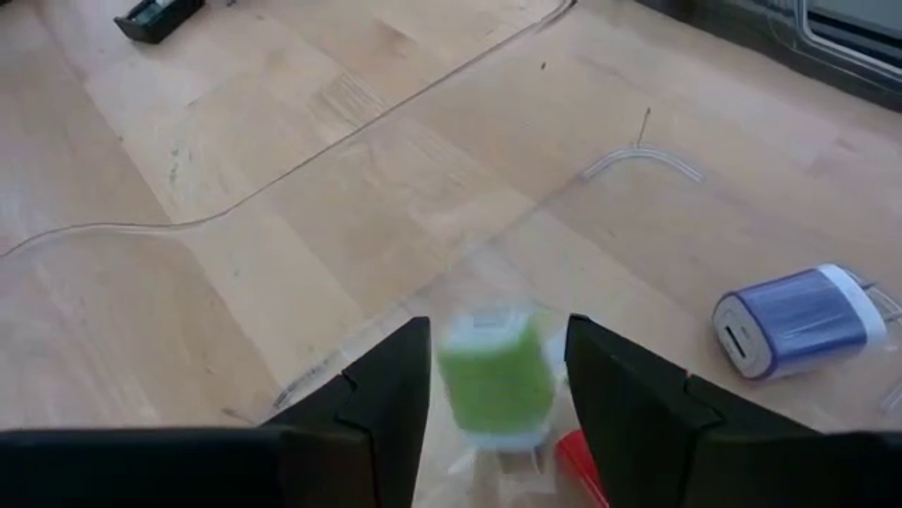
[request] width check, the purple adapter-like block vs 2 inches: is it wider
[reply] Nope.
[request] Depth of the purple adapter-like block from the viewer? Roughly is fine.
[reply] ~6 inches.
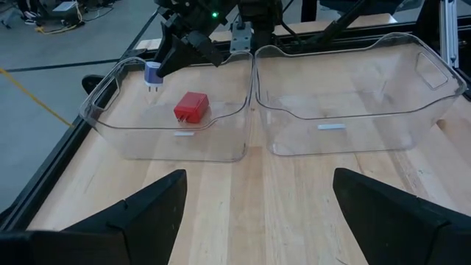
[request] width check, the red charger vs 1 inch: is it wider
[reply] Yep.
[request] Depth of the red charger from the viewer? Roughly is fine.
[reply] ~17 inches.
